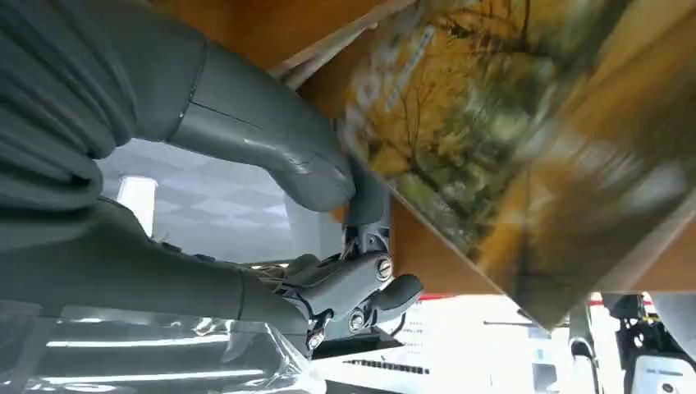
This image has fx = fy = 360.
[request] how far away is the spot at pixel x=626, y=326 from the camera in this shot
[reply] The spot at pixel x=626, y=326 sits about 1527 millimetres away.
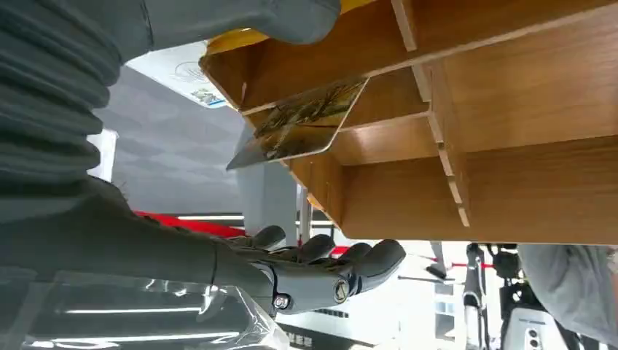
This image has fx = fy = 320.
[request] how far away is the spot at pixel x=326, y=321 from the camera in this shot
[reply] The spot at pixel x=326, y=321 sits about 5280 millimetres away.
